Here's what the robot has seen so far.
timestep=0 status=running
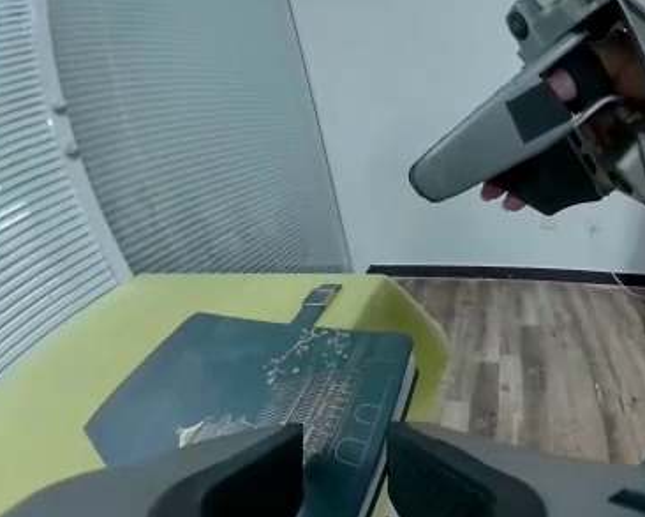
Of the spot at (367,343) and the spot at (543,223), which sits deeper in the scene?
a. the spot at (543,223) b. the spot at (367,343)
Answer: a. the spot at (543,223)
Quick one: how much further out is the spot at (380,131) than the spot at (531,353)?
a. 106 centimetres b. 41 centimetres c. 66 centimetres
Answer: b. 41 centimetres
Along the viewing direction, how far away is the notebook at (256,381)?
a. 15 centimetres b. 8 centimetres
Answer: a. 15 centimetres
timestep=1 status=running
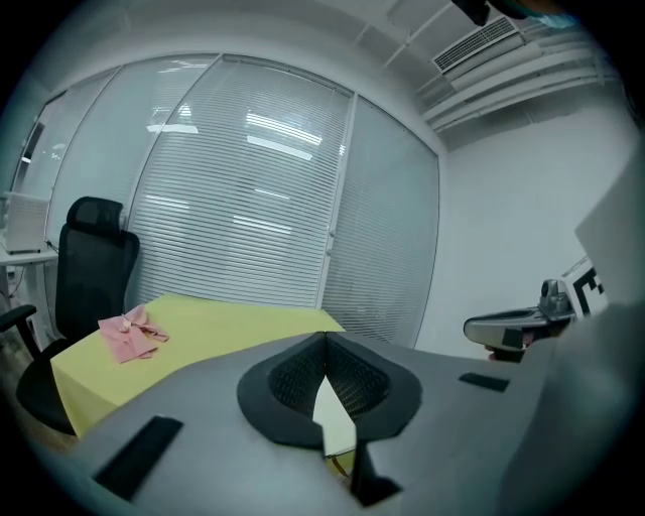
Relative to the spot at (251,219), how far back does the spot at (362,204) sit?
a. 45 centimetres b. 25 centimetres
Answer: b. 25 centimetres
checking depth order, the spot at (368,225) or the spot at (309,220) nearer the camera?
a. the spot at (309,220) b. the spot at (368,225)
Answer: a. the spot at (309,220)
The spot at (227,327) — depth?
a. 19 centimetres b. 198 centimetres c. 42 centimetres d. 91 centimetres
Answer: c. 42 centimetres
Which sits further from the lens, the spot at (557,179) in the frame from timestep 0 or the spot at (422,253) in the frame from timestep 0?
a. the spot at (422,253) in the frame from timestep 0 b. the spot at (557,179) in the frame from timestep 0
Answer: a. the spot at (422,253) in the frame from timestep 0
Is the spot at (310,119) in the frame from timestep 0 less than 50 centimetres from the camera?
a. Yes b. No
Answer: b. No
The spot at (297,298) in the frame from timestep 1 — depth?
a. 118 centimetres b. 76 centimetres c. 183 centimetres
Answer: b. 76 centimetres
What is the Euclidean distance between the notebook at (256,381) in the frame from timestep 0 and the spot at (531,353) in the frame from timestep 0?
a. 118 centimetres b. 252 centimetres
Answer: a. 118 centimetres
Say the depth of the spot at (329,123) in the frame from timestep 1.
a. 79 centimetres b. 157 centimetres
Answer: a. 79 centimetres
